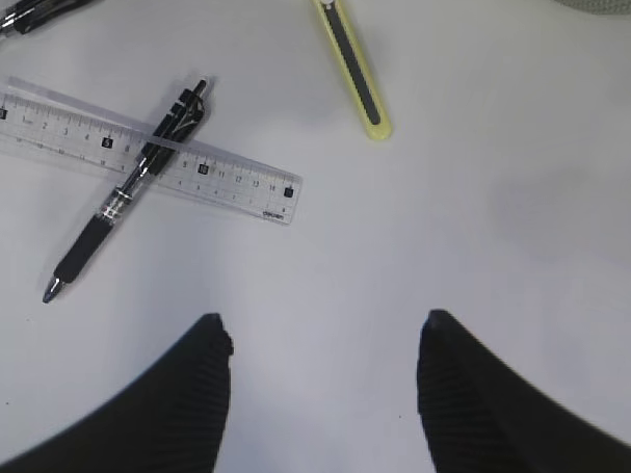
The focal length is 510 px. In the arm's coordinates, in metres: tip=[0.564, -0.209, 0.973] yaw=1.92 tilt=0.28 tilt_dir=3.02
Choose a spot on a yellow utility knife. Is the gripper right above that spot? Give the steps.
Yellow utility knife: at (356, 70)
Going straight down, the gripper lands at: (276, 209)
Offset right in the image ≈ 0.048 m
Offset up in the image ≈ 0.078 m
Image right, in the arm's axes = (cos(yaw), sin(yaw)) = (cos(1.92), sin(1.92)) = (-0.342, 0.940)
Image up, in the arm's axes = (-sin(yaw), cos(yaw)) = (-0.940, -0.342)
Move = offset right × image right + offset up × image up = 0.048 × (-0.342, 0.940) + 0.078 × (-0.940, -0.342) = (-0.090, 0.018) m
Target = tip + move = (0.564, -0.209) + (-0.090, 0.018) = (0.474, -0.191) m
Length of the move = √((-0.090)² + 0.018²) = 0.092 m
Lined up (within 0.02 m)? 0.092 ≥ 0.02, so no
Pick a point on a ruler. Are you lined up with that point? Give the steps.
Ruler: at (41, 130)
Going straight down, the gripper lands at: (276, 209)
Offset right in the image ≈ -0.118 m
Offset up in the image ≈ 0.045 m
Image right, in the arm's axes = (cos(yaw), sin(yaw)) = (cos(1.92), sin(1.92)) = (-0.342, 0.940)
Image up, in the arm's axes = (-sin(yaw), cos(yaw)) = (-0.940, -0.342)
Move = offset right × image right + offset up × image up = -0.118 × (-0.342, 0.940) + 0.045 × (-0.940, -0.342) = (-0.002, -0.126) m
Target = tip + move = (0.564, -0.209) + (-0.002, -0.126) = (0.562, -0.335) m
Length of the move = √((-0.002)² + (-0.126)²) = 0.126 m
Lined up (within 0.02 m)? 0.126 ≥ 0.02, so no
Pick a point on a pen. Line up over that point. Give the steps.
Pen: at (184, 116)
Going straight down, the gripper lands at: (276, 209)
Offset right in the image ≈ -0.048 m
Offset up in the image ≈ 0.053 m
Image right, in the arm's axes = (cos(yaw), sin(yaw)) = (cos(1.92), sin(1.92)) = (-0.342, 0.940)
Image up, in the arm's axes = (-sin(yaw), cos(yaw)) = (-0.940, -0.342)
Move = offset right × image right + offset up × image up = -0.048 × (-0.342, 0.940) + 0.053 × (-0.940, -0.342) = (-0.033, -0.063) m
Target = tip + move = (0.564, -0.209) + (-0.033, -0.063) = (0.531, -0.272) m
Length of the move = √((-0.033)² + (-0.063)²) = 0.071 m
Lined up before the move (within 0.02 m)? 0.071 ≥ 0.02, so no
